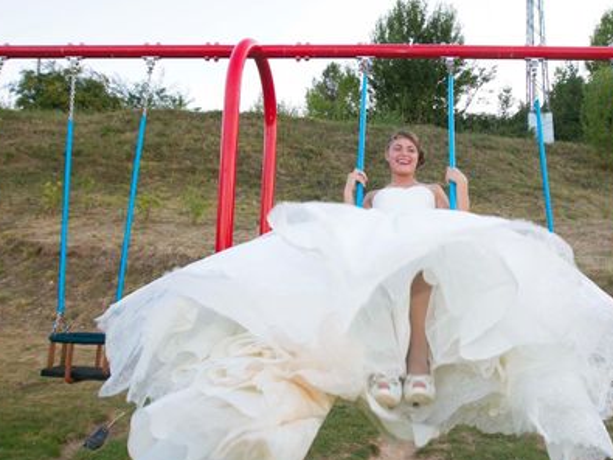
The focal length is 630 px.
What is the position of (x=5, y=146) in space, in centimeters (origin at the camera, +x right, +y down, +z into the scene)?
(-563, -157, 1266)

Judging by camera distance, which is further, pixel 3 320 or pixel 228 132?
pixel 3 320

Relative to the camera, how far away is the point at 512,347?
1.52m

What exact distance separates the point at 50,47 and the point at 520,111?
17.7m

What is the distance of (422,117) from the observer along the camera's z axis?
1496 centimetres

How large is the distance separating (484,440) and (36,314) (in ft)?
18.0

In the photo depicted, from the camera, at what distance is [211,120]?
14.2 m

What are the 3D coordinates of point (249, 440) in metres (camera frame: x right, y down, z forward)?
(-0.11, 0.43, 1.31)

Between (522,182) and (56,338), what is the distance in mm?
10012

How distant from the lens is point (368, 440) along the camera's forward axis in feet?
11.4

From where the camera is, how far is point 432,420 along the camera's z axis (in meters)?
1.66

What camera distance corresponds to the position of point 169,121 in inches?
546

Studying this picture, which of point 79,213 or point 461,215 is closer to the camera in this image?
point 461,215

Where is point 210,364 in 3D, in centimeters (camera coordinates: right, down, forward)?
(-21, 31, 147)

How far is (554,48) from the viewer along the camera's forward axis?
2.96 m

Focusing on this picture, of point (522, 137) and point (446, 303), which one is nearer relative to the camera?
point (446, 303)

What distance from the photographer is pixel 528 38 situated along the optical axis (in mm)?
12973

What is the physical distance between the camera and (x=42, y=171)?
12.0 meters

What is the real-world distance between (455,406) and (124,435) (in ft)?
8.25

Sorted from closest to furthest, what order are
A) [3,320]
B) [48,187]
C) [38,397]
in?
[38,397] → [3,320] → [48,187]

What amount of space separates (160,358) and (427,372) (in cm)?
70

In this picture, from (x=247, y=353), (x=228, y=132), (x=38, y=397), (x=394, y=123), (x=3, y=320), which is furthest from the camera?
(x=394, y=123)

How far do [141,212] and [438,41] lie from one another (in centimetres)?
1138
